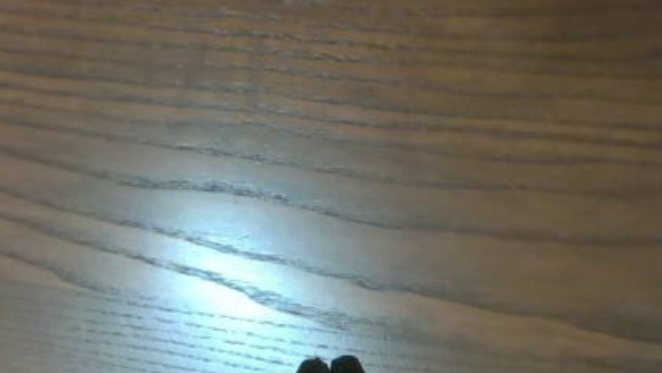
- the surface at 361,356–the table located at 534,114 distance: 0.11 meters
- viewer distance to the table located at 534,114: 0.17 meters
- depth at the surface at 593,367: 0.19 meters
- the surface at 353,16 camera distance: 0.17 meters
